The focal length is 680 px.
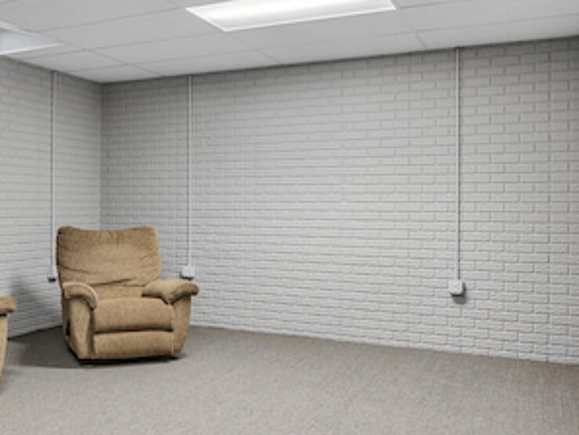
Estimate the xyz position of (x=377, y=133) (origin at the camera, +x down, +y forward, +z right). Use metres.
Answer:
(-0.73, 6.08, 0.75)

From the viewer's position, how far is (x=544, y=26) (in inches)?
203

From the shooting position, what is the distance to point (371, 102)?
609 cm

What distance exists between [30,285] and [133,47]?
242cm

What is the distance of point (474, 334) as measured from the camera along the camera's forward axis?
19.0 feet

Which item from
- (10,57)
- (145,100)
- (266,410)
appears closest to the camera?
(266,410)

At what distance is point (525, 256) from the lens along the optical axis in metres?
5.66

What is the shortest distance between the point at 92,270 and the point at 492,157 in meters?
3.41

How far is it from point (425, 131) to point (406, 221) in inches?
30.5

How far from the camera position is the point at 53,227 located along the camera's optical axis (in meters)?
6.46

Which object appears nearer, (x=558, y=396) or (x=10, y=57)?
(x=558, y=396)

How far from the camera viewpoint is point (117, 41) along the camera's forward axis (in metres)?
5.35

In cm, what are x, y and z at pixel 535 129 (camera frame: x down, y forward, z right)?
(-69, 561, 190)

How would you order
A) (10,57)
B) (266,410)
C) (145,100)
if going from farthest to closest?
1. (145,100)
2. (10,57)
3. (266,410)

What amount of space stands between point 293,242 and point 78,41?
263 cm

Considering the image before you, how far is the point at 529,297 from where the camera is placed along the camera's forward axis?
564 centimetres

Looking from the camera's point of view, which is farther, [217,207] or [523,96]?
[217,207]

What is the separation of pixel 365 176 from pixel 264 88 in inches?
52.1

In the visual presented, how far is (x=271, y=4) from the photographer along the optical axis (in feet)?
15.9

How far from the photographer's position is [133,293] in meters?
5.62

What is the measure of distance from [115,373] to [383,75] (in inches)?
134

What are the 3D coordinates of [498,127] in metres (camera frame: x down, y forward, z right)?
(-0.72, 5.71, 1.65)

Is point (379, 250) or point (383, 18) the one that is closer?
point (383, 18)
